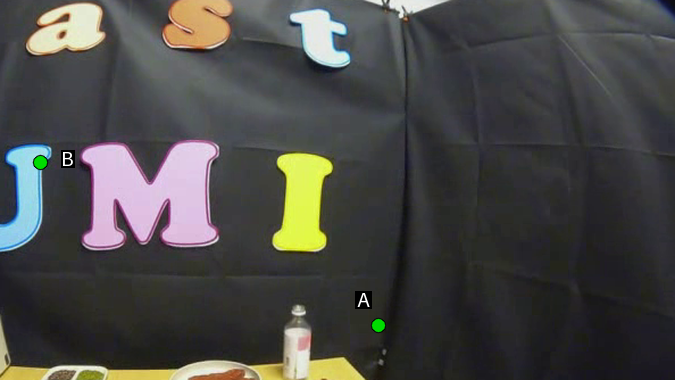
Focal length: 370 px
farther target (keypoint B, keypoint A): keypoint A
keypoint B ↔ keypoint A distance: 1156 millimeters
